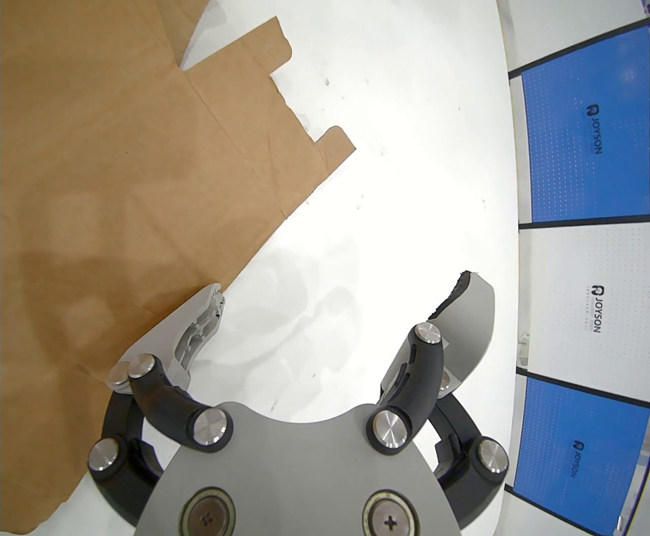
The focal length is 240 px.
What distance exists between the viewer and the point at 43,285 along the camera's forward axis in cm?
9.2

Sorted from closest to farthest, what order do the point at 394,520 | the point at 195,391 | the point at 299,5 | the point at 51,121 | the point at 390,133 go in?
the point at 394,520
the point at 51,121
the point at 195,391
the point at 299,5
the point at 390,133

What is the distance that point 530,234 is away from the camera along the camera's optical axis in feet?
7.239

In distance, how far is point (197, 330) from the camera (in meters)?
0.101

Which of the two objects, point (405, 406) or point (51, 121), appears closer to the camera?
point (405, 406)

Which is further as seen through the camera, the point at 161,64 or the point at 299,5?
the point at 299,5

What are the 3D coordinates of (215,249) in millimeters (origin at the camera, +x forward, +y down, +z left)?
(124, -9, 45)

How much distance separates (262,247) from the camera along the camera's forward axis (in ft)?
0.452

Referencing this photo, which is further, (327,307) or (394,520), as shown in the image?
(327,307)

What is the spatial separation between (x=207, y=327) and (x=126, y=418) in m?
0.042

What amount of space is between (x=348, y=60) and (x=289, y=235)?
0.140 meters

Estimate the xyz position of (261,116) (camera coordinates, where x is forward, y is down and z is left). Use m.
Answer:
(0.134, -0.086, 0.023)

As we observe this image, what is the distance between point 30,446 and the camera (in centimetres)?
8.9

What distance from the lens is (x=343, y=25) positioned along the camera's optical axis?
0.535 feet

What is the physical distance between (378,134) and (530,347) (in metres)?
3.261

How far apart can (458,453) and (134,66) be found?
0.630ft

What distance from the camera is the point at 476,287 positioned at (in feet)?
0.303

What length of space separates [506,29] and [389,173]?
11.758 ft

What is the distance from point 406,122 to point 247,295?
201mm

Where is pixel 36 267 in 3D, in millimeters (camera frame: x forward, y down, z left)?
(90, -1, 100)

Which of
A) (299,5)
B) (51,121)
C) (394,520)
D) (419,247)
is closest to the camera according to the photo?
(394,520)

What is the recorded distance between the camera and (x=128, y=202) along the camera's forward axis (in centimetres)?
10.5

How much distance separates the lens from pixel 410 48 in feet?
0.674
